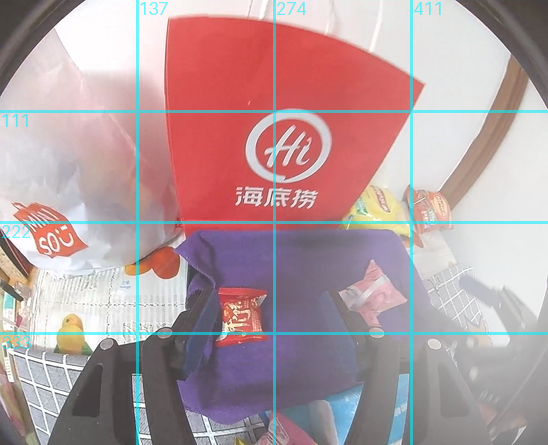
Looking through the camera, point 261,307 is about 24.1 centimetres away.
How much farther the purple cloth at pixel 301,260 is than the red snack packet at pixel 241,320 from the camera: 8.6 centimetres.
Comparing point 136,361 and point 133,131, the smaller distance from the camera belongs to point 136,361.
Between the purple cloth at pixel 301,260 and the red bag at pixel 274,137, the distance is 17.4 centimetres.
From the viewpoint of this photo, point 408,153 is 35.1 centimetres away.
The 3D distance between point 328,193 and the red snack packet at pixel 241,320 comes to 17.5 centimetres.
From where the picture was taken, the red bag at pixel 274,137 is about 17.5 centimetres away.
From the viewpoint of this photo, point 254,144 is 17.8 centimetres away.
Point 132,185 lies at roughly 18.1 centimetres from the camera.
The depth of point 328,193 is 24.3 centimetres.
